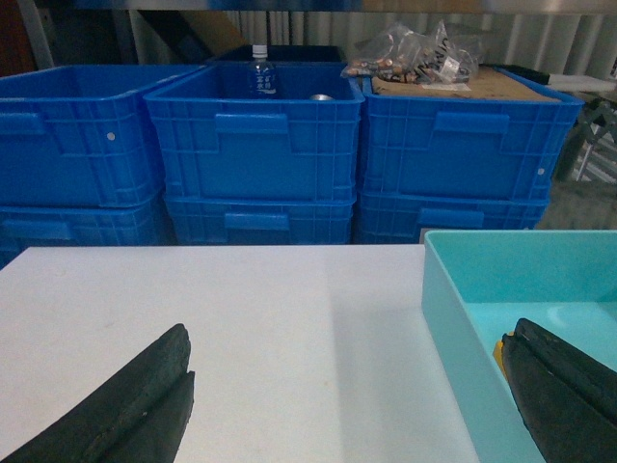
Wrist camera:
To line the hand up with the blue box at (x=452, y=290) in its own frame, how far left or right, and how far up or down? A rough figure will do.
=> Right by 11 centimetres, down by 14 centimetres.
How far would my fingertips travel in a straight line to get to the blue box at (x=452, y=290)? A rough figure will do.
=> Approx. 27 centimetres.
